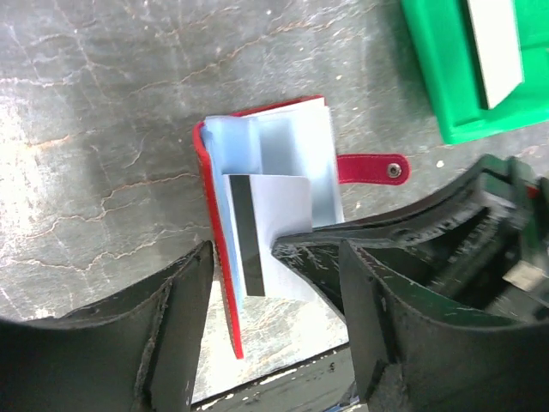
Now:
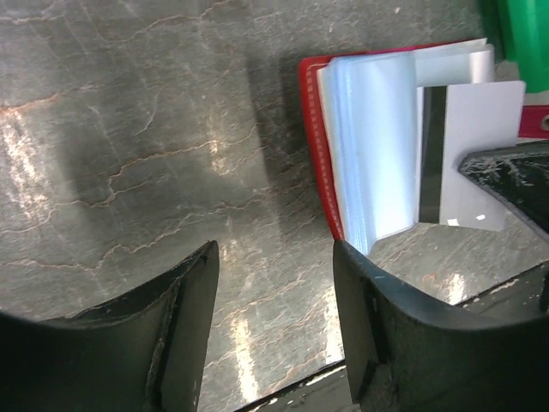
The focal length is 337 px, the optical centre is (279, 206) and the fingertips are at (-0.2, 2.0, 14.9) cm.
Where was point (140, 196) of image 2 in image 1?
[125, 215]
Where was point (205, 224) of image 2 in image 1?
[176, 239]
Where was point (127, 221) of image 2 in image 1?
[113, 233]
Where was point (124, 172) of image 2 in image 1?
[114, 195]
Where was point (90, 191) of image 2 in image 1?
[86, 209]
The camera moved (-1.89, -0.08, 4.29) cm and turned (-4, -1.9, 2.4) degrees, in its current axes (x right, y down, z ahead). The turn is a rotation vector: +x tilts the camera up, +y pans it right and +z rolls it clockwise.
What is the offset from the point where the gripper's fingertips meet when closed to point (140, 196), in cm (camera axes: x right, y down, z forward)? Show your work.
In image 1: (125, 215)
Lens distortion: small
Without the rotation = (125, 215) rotated by (4, 1.9, -2.4) degrees = (138, 198)
Disparity in x = 138 − 140 = -2 px, too small to triangulate
Depth ≈ 14.4 cm
Right of the camera = (x − centre x) × depth / focal length = (140 − 279) × 14.4 / 337 = -5.9 cm
Down from the camera = (y − centre y) × depth / focal length = (196 − 206) × 14.4 / 337 = -0.4 cm
From the fingertips = (right, down, depth) − fingertips = (-5.9, -0.4, 14.4) − (-0.2, 2.0, 14.9) = (-5.7, -2.4, -0.5) cm
Is that point where the fingertips would close? no
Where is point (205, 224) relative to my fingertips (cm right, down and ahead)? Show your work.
In image 1: (176, 239)
Lens distortion: small
Without the rotation = (176, 239) rotated by (4, 1.9, -2.4) degrees = (190, 219)
Disparity in x = 190 − 205 = -15 px
Pixels from centre = 190 − 279 = -89 px
Depth = (focal length × move right − pixels from centre × move ahead) / disparity = (337 × (-1.89) − (-89) × 4.29) / (-15) = (-636.93 − (-381.81)) / (-15) = -255.12 / (-15) = 17.0 cm
Right of the camera = (x − centre x) × depth / focal length = (205 − 279) × 17.0 / 337 = -3.7 cm
Down from the camera = (y − centre y) × depth / focal length = (224 − 206) × 17.0 / 337 = 0.9 cm
From the fingertips = (right, down, depth) − fingertips = (-3.7, 0.9, 17.0) − (-0.2, 2.0, 14.9) = (-3.5, -1.1, 2.1) cm
Is that point where the fingertips would close? no
